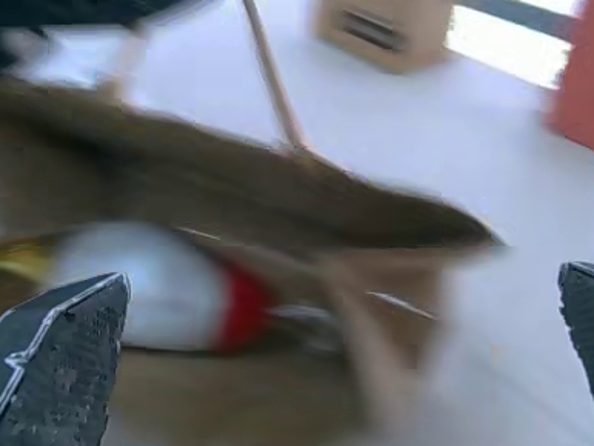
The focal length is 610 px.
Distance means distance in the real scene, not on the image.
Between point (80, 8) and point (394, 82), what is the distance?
0.448m

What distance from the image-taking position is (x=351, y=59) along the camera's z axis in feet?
2.127

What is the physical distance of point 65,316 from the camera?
0.078 metres

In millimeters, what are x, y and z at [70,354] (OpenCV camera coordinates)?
(-29, 17, 78)

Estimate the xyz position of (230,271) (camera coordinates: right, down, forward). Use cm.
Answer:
(-2.7, 2.0, 24.8)

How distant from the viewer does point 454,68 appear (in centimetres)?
64.8

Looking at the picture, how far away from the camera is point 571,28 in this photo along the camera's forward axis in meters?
0.516

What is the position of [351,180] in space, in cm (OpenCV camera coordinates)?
(1.8, -1.4, 20.0)

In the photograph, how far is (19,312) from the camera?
3.09 inches

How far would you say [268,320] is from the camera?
25.3 cm

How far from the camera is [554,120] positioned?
0.545 meters

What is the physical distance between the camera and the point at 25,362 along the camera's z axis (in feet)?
0.221

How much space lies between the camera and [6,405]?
0.063 metres
